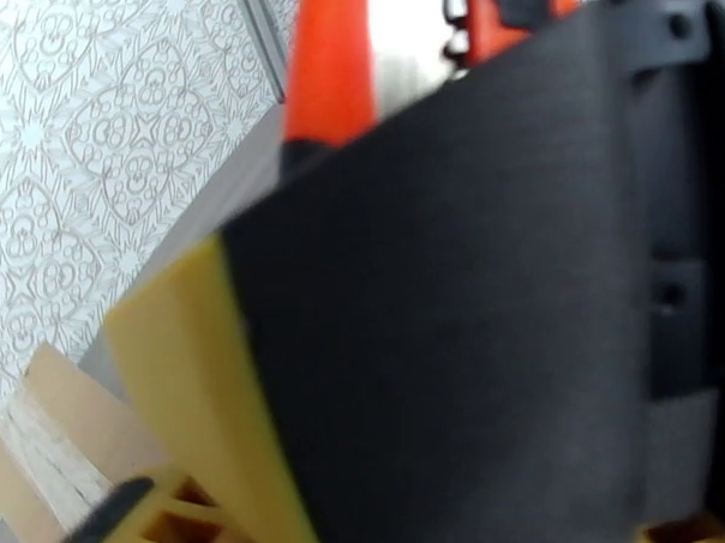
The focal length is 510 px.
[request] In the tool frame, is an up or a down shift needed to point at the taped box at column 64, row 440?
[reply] down
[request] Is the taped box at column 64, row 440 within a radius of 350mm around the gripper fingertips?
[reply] yes
